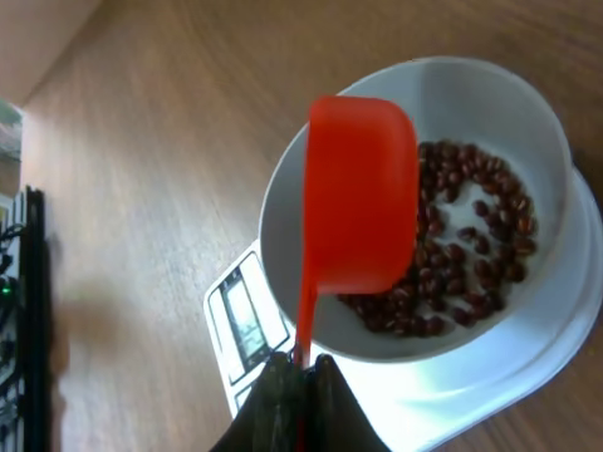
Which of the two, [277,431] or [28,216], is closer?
[277,431]

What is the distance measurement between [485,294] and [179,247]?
0.881ft

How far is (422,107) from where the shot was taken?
17.9cm

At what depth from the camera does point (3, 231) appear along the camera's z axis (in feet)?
1.807

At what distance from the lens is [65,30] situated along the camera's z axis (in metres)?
0.791

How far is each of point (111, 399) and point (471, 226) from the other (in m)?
0.319

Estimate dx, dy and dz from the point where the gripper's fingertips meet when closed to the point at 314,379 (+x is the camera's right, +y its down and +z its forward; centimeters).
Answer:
(0.1, -0.5, -1.6)

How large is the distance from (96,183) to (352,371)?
0.433 m

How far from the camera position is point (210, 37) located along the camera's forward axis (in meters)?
0.468

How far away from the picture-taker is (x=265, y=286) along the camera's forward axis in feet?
0.835

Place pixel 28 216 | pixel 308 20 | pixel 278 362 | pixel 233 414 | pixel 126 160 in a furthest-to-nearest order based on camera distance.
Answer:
pixel 28 216 → pixel 126 160 → pixel 308 20 → pixel 233 414 → pixel 278 362

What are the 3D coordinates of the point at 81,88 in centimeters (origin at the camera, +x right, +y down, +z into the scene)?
(-35.7, -22.3, 66.2)

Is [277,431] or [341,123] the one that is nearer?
[277,431]

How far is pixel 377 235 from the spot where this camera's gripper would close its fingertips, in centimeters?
3.7

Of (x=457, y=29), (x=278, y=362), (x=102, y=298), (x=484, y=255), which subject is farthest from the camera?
(x=102, y=298)

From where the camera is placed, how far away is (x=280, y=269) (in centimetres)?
17.7

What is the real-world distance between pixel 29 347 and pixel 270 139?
32.9cm

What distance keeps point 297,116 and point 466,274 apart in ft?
0.690

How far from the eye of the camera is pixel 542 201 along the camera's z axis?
0.154 m

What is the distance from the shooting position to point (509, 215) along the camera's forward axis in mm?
162

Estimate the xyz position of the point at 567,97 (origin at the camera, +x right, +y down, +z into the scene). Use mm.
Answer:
(141, -68, 212)

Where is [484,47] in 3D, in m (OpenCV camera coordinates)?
(0.115, -0.113, 0.253)

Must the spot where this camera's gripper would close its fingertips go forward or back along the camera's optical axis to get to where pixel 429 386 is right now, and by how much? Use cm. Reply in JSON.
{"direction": "forward", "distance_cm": 7.0}

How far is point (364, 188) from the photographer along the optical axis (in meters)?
0.096

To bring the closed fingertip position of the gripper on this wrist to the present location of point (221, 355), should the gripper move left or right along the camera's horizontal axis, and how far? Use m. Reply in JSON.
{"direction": "left", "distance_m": 0.053}

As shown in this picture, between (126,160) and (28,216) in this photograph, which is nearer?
(126,160)
